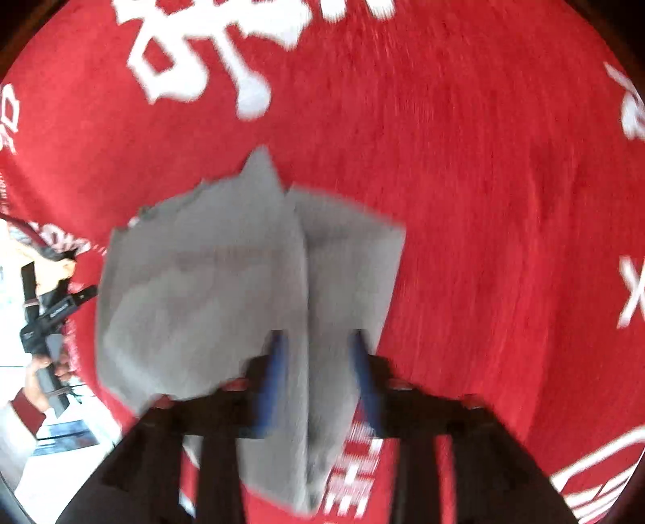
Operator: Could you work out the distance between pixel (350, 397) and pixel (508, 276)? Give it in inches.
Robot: That's roughly 5.7 inches.
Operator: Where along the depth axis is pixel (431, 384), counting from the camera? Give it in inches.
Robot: Roughly 5.6 inches from the viewpoint.
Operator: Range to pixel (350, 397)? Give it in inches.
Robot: Roughly 6.1 inches from the viewpoint.
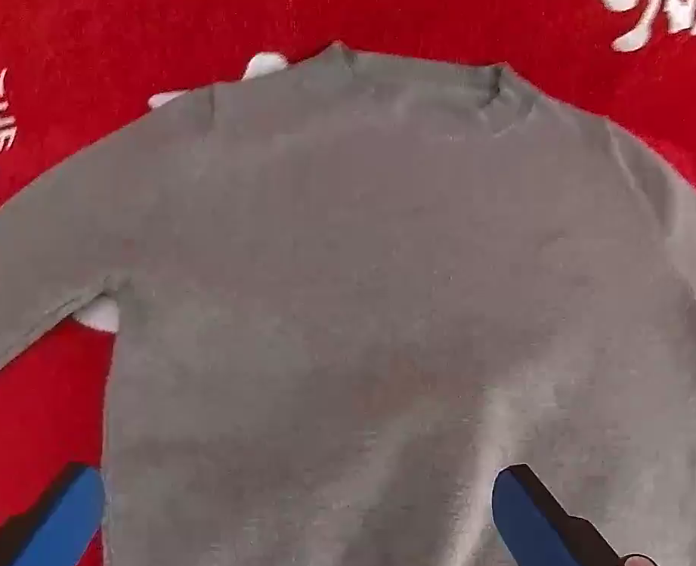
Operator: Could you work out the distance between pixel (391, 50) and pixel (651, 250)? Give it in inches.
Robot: That's roughly 9.7 inches.
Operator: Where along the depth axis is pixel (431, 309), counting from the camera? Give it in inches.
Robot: Roughly 10.6 inches from the viewpoint.
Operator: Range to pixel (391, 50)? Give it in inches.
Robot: Roughly 13.3 inches from the viewpoint.
